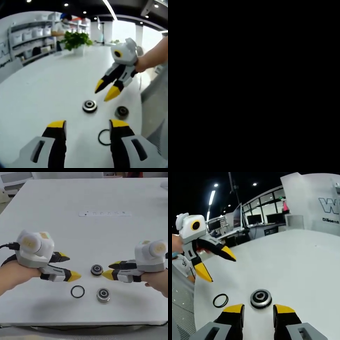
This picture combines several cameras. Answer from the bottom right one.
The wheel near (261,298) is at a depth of 138mm.
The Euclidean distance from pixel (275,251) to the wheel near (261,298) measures 286mm.
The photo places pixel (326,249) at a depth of 312mm.
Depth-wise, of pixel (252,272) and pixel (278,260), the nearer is pixel (252,272).
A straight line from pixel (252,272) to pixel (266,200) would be 4166mm long.
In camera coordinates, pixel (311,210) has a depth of 1621mm.
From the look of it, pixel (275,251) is 391mm from the camera.
